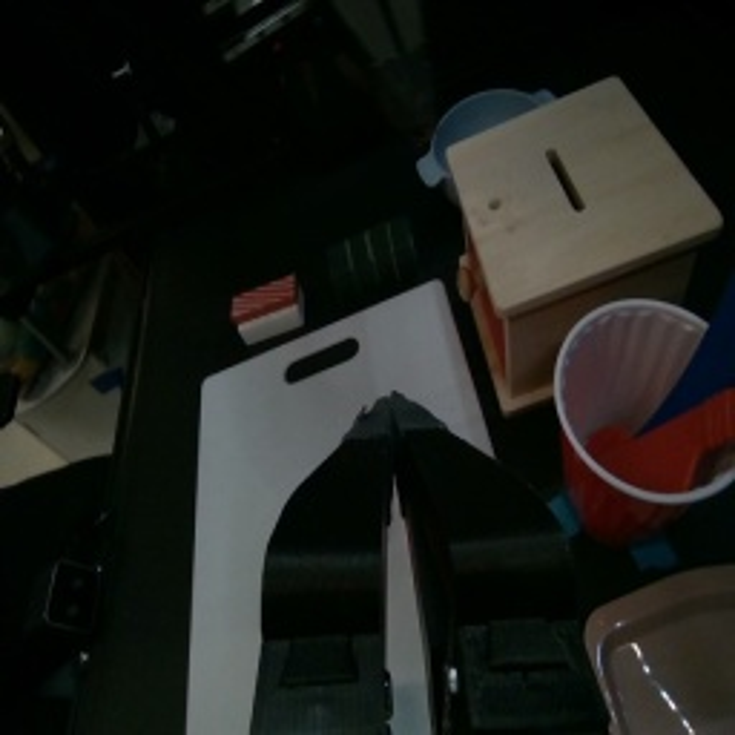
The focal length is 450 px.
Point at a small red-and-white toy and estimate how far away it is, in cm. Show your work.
Position in the image: (265, 305)
Opposite edges: (235, 323), (300, 299)
Apparent span = √((300 - 235)² + (323 - 299)²) = 69 px
Actual span ≈ 7.3 cm
Depth = focal length × actual span / apparent span = 450 × 7.3 / 69 = 47.6 cm
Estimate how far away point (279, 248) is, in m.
0.555
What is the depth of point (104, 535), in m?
0.429
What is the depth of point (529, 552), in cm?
7.2
